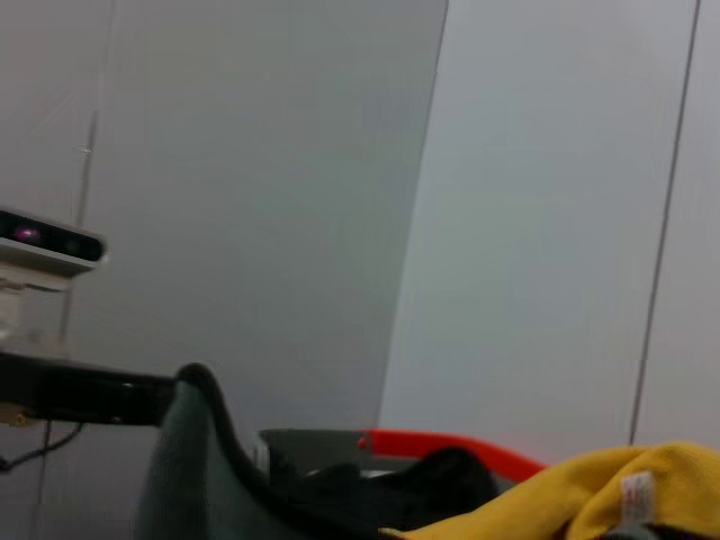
closer one (the small white tag seen at x=638, y=495, the spot at x=567, y=268) ... The small white tag seen at x=638, y=495
closer one (the spot at x=372, y=338, the spot at x=505, y=395) ... The spot at x=505, y=395
range to the spot at x=113, y=313 ... 0.724 m
line length the spot at x=47, y=73 to the small white tag seen at x=638, y=495 ... 0.642 m
Distance (the spot at x=567, y=268, the spot at x=372, y=338) ... 0.308 m
depth at the spot at x=188, y=194 ... 0.757 m
the spot at x=154, y=156 distance from lens ... 0.737 m
